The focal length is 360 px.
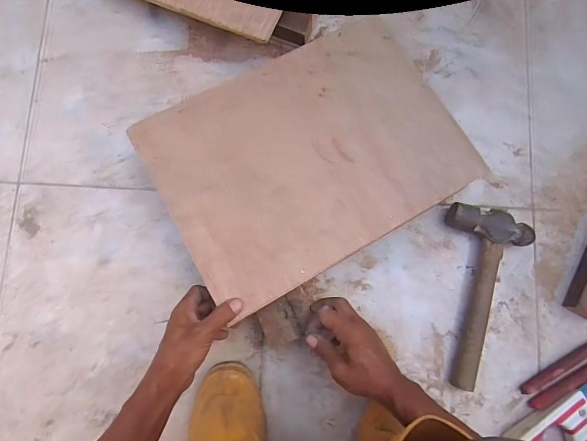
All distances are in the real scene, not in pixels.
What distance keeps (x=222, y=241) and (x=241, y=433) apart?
9.85 inches

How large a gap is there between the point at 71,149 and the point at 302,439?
1.856 ft

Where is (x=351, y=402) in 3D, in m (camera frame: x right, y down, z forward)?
(0.082, 0.259, 0.518)

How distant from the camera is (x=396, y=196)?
0.48 m

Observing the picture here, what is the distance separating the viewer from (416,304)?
0.54 meters

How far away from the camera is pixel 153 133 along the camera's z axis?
478 mm

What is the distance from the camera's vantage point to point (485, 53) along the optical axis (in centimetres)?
59.2

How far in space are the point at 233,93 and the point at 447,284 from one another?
1.354ft

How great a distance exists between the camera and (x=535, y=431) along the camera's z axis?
1.608ft

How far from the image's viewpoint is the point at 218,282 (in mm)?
442

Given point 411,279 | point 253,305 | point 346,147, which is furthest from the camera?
point 411,279

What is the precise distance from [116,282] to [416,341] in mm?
457

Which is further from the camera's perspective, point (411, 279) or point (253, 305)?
point (411, 279)

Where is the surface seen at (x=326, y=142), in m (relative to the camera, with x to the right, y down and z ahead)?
(0.045, -0.106, 0.492)

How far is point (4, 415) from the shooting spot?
1.737 ft

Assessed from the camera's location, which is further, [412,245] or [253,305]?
[412,245]

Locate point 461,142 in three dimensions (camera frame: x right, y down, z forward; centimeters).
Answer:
(22.9, -10.6, 49.6)

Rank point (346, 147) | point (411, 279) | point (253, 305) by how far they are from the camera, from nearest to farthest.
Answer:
point (253, 305), point (346, 147), point (411, 279)

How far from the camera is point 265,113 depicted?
49.4cm

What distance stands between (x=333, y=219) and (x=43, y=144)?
48.6 cm

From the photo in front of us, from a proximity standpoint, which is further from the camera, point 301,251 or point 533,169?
point 533,169

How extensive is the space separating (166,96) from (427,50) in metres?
0.43

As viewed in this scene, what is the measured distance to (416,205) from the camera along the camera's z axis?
475 millimetres
